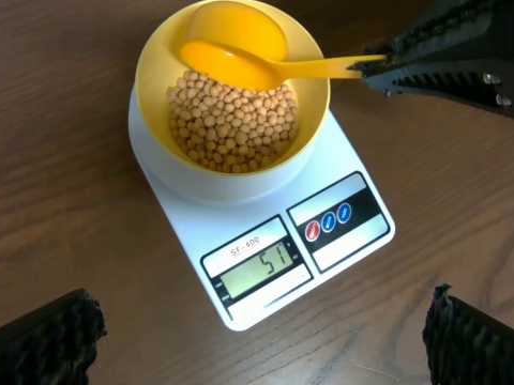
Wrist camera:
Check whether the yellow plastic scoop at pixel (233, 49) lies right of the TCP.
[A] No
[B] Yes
A
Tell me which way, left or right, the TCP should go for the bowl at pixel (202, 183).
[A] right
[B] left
B
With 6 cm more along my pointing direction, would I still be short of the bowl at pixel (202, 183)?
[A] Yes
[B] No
A
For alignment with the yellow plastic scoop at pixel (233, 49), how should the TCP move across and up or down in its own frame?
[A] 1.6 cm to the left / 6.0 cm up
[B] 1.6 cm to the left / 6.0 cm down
A
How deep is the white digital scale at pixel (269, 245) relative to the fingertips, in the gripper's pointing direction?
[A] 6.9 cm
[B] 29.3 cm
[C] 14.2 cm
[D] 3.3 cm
C
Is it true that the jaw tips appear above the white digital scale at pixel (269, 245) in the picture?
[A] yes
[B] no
B
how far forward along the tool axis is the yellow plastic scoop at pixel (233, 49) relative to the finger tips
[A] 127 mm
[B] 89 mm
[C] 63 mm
A
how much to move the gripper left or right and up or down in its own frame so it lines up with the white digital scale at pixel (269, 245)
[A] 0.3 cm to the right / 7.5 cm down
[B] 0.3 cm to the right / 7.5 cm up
A
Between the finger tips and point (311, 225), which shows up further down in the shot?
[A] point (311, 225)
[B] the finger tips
B
